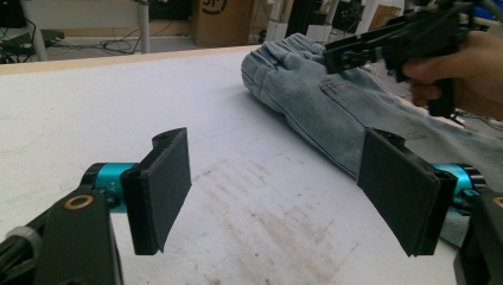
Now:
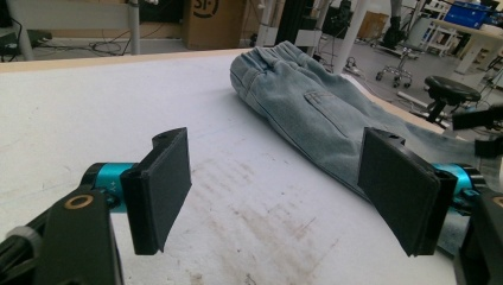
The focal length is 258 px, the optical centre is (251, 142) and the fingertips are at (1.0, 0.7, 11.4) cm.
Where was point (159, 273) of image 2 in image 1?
[177, 278]
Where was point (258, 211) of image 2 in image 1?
[275, 214]
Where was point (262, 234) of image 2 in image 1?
[280, 237]
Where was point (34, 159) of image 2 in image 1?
[51, 160]
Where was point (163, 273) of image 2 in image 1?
[181, 278]
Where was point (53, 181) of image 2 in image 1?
[70, 182]
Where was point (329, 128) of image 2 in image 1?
[347, 122]
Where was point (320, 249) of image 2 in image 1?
[340, 254]
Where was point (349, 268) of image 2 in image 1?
[370, 274]
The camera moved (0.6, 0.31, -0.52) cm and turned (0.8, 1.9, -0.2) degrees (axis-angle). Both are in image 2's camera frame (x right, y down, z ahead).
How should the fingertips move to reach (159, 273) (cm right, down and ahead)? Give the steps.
Same point in image 1: (177, 278)
Lens distortion: small
With the camera's turn undone = (177, 278) rotated by (-0.8, -1.9, 0.2) degrees = (167, 284)
Parallax in y = 284 - 273 = 11 px
Pixels from centre = 284 - 142 = 142 px
Depth = (focal length × move down - pixels from centre × move ahead) / parallax = (258 × 0.31 - 142 × (-0.52)) / 11 = (79.98 - (-73.84)) / 11 = 153.82 / 11 = 14.0 cm
Right of the camera = (x - centre x) × depth / focal length = (159 - 251) × 14.0 / 258 = -5.0 cm
Down from the camera = (y - centre y) × depth / focal length = (273 - 142) × 14.0 / 258 = 7.1 cm
Offset = (right, down, depth) - fingertips = (-5.0, 7.1, 14.0) - (1.0, 0.7, 11.4) = (-6.0, 6.4, 2.6) cm
Would the fingertips close on that exact spot? no
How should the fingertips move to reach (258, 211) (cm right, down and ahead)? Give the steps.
Same point in image 1: (275, 214)
Lens distortion: small
With the camera's turn undone = (275, 214) rotated by (-0.8, -1.9, 0.2) degrees = (266, 218)
Parallax in x = 266 - 258 = 8 px, too small to triangulate
Estimated depth ≈ 20.1 cm
Right of the camera = (x - centre x) × depth / focal length = (258 - 251) × 20.1 / 258 = 0.5 cm
Down from the camera = (y - centre y) × depth / focal length = (211 - 142) × 20.1 / 258 = 5.4 cm
Offset = (right, down, depth) - fingertips = (0.5, 5.4, 20.1) - (1.0, 0.7, 11.4) = (-0.5, 4.7, 8.7) cm
Would the fingertips close on that exact spot? no
